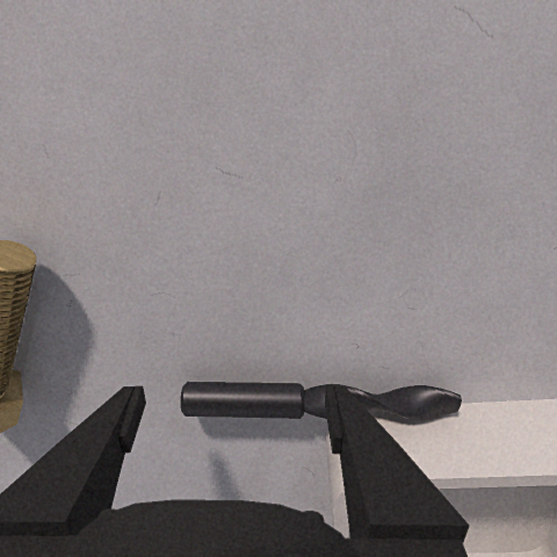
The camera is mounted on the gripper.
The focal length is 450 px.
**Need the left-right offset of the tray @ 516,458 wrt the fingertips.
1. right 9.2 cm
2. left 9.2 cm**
1

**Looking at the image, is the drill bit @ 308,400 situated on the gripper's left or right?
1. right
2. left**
1

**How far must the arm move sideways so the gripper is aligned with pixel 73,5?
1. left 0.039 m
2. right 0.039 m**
1

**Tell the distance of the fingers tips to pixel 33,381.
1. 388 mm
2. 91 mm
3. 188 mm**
2

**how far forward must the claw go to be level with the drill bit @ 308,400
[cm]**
1.9 cm.

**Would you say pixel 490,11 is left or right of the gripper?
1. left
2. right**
2

